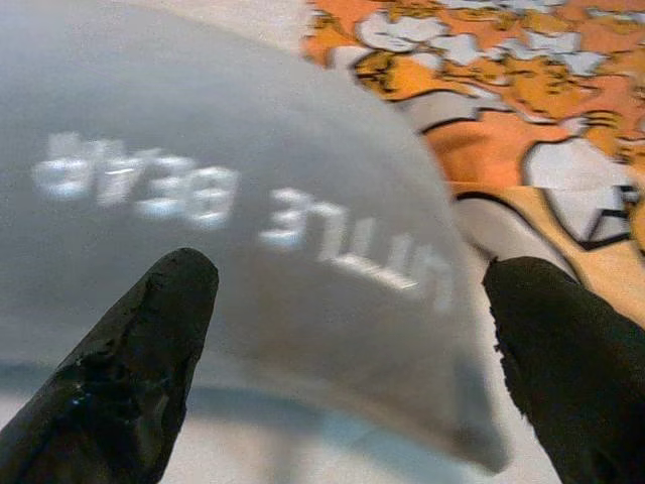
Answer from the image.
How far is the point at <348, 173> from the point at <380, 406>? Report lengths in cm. 8.7 cm.
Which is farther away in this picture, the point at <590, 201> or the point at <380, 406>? The point at <590, 201>.
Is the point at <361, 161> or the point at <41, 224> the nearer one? The point at <41, 224>.
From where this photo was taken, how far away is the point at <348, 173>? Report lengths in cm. 16.2 cm.
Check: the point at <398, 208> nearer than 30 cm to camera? Yes.
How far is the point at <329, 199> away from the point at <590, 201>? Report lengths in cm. 23.8 cm.
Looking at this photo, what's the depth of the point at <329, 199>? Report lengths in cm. 15.2 cm.
